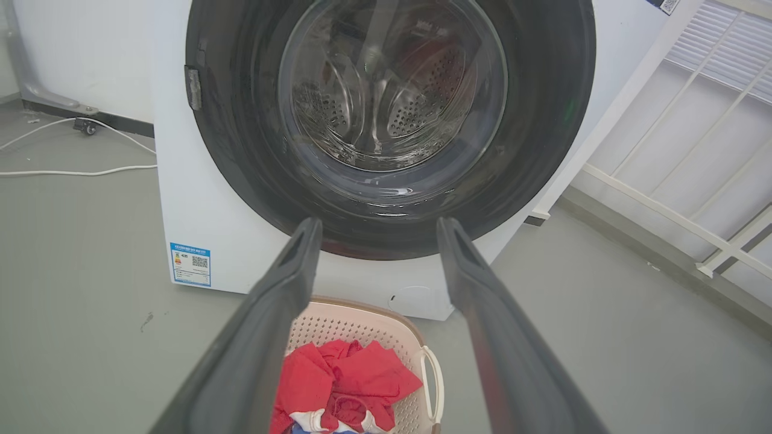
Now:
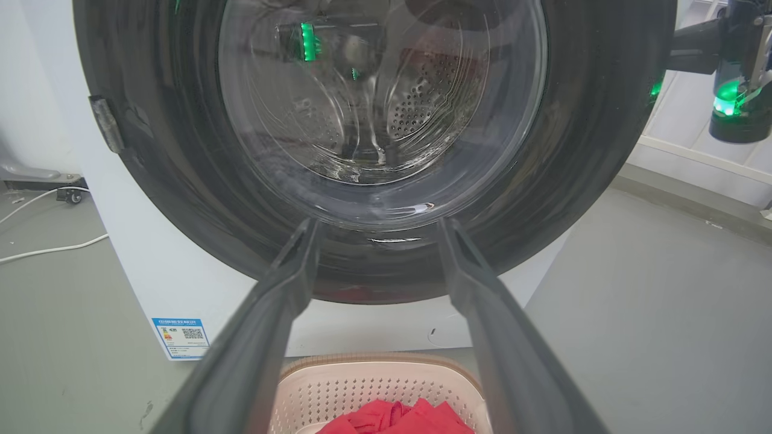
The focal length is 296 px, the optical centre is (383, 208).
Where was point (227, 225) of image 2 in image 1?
[258, 178]
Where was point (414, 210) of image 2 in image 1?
[397, 191]
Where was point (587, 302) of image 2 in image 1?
[525, 305]
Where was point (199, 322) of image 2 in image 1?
[208, 253]
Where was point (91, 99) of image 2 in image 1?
[187, 67]
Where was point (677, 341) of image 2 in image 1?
[590, 350]
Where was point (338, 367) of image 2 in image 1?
[315, 306]
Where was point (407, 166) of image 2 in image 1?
[397, 159]
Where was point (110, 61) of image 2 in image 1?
[210, 47]
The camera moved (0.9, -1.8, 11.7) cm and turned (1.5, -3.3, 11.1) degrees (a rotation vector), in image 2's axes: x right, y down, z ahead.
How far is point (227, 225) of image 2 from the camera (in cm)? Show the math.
In image 1: (258, 178)
Lens distortion: small
Without the rotation = (258, 178) rotated by (-1.5, 3.3, -11.1) degrees = (275, 209)
Disparity in x = 275 − 227 = 48 px
Pixels from centre = 275 − 383 = -108 px
Depth = (focal length × move right − pixels from centre × move ahead) / disparity = (296 × 0.9 − (-108) × 11.7) / 48 = (266.4 − (-1263.6)) / 48 = 1530 / 48 = 31.9 cm
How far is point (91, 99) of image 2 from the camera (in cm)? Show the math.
In image 1: (187, 67)
Lens distortion: too large to triangulate
Estimated depth ≈ 22.9 cm
